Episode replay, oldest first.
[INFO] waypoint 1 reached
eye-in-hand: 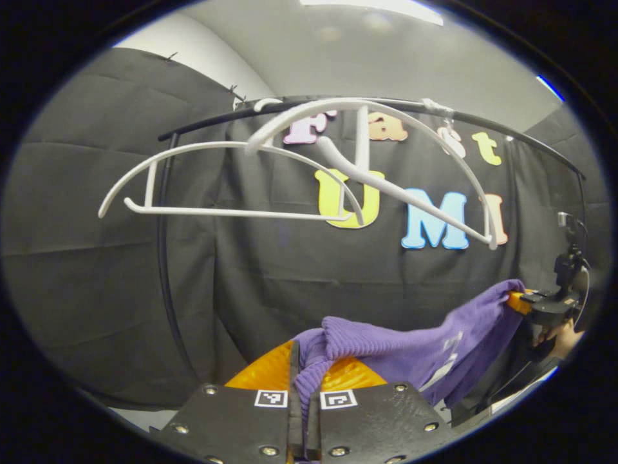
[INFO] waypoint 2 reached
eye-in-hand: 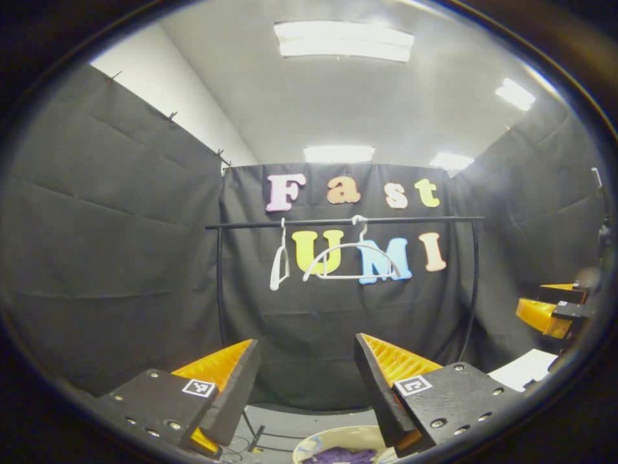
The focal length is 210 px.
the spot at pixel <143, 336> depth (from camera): 529 millimetres
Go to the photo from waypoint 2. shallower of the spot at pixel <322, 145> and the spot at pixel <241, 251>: the spot at pixel <241, 251>
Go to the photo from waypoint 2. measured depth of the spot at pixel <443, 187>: 1289 millimetres
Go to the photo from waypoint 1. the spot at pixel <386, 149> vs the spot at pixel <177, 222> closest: the spot at pixel <177, 222>
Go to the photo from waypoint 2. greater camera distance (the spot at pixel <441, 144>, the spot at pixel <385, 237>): the spot at pixel <441, 144>
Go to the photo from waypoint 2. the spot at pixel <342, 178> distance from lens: 1361 millimetres
